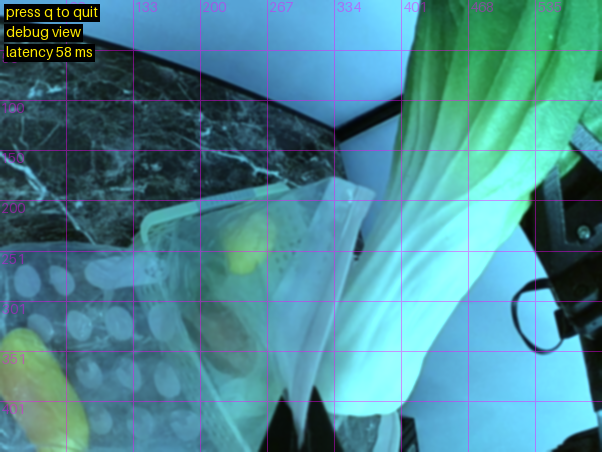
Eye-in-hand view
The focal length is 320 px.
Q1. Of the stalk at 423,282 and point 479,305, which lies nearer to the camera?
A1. the stalk at 423,282

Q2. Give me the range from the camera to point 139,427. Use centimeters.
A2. 22.4 cm

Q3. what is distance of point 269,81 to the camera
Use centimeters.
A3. 55.2 cm

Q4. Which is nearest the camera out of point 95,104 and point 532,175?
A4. point 532,175

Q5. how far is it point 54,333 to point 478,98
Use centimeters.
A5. 31.7 cm

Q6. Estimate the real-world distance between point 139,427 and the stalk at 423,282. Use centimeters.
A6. 26.7 cm

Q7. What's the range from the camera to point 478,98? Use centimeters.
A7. 9.0 cm

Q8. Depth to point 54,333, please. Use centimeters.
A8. 20.9 cm

